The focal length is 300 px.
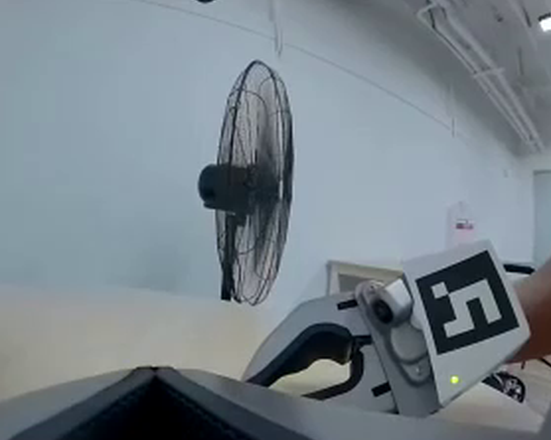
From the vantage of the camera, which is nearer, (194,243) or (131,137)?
(131,137)

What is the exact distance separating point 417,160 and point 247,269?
245.8 centimetres

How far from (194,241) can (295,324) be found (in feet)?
4.502

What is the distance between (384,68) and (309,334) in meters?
2.975

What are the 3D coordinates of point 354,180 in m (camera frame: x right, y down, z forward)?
(0.586, -0.285, 2.314)

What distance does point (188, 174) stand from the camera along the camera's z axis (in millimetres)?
1508

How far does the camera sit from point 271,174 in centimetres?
106.9

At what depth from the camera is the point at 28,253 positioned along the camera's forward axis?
39.86 inches

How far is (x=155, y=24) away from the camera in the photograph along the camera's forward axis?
4.532 ft

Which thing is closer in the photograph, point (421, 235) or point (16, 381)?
point (16, 381)

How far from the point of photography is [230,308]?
2.105 feet

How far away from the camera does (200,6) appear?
1553mm

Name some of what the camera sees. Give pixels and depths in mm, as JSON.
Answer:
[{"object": "standing fan", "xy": [249, 186], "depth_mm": 1026}]

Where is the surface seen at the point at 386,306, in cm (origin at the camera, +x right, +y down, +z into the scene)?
(7.6, 5.7, 20.8)

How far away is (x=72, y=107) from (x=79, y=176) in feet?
1.156

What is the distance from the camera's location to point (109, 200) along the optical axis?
4.110ft

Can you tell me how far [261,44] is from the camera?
1.819m

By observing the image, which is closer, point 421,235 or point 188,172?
point 188,172
